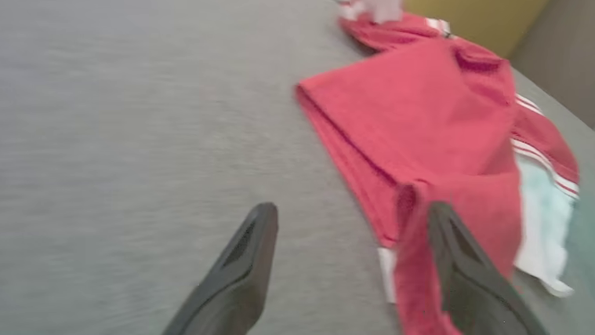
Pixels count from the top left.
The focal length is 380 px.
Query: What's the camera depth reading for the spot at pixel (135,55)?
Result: About 209 mm
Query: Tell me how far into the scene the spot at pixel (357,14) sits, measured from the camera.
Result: About 317 mm
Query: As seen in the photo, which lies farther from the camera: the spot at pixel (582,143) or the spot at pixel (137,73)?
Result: The spot at pixel (582,143)
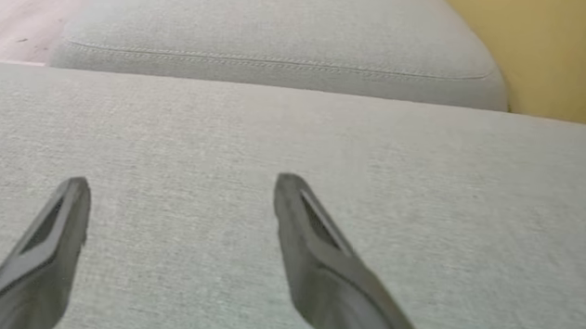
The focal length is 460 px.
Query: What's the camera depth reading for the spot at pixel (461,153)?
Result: About 330 mm
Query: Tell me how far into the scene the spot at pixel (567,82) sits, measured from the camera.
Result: About 553 mm
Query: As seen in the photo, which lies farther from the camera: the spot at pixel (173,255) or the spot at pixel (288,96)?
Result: The spot at pixel (288,96)
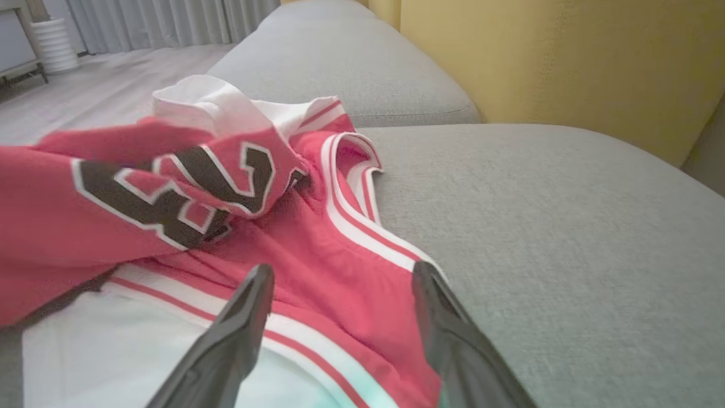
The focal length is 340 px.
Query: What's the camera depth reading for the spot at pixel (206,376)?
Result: About 66 mm
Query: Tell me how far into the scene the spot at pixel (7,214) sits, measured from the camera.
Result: About 128 mm
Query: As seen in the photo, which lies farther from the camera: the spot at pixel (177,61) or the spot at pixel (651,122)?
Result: The spot at pixel (177,61)
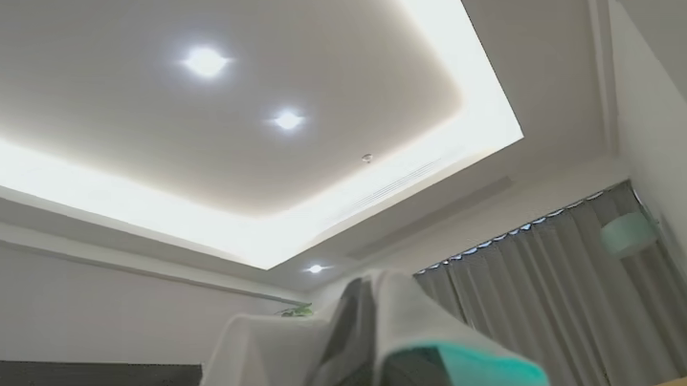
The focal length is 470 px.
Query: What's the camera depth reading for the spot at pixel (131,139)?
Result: About 2540 mm
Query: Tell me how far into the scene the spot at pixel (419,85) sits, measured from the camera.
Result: About 2619 mm
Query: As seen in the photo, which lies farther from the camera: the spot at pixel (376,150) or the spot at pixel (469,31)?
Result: The spot at pixel (376,150)
